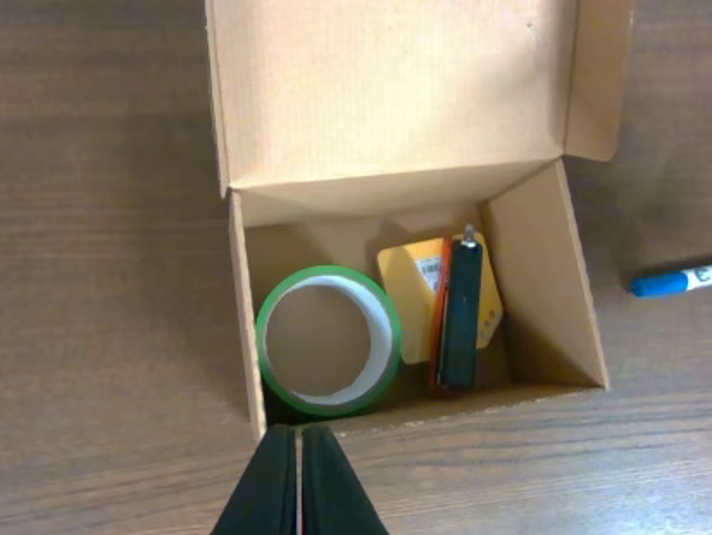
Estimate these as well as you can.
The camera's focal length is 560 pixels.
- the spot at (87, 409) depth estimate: 34.9 centimetres.
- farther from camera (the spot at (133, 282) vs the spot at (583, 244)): The spot at (583, 244).
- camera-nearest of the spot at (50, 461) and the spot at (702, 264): The spot at (50, 461).
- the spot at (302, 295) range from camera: 38.6 centimetres.
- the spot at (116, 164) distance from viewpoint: 37.6 centimetres.
